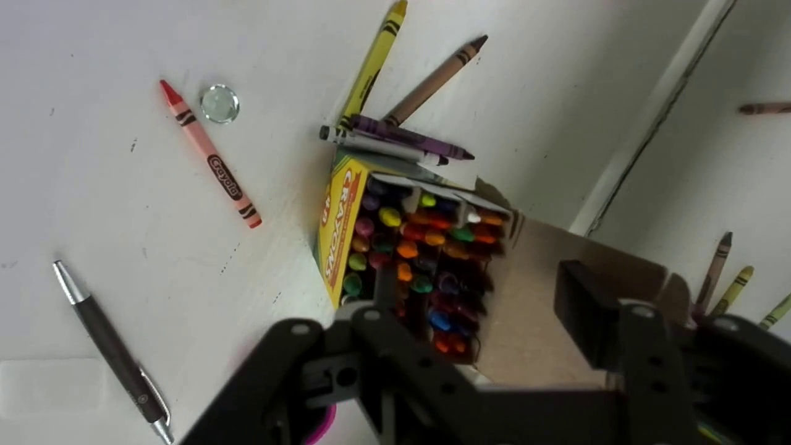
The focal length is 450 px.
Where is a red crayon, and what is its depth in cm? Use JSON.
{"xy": [210, 155], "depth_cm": 25.0}
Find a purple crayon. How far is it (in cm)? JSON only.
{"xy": [414, 138], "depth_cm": 27.7}
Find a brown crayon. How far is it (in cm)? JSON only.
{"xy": [435, 81], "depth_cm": 27.8}
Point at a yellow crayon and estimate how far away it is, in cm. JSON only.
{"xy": [374, 65], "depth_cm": 26.2}
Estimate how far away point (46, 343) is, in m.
0.258
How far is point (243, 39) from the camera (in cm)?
24.2
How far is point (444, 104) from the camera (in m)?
0.289
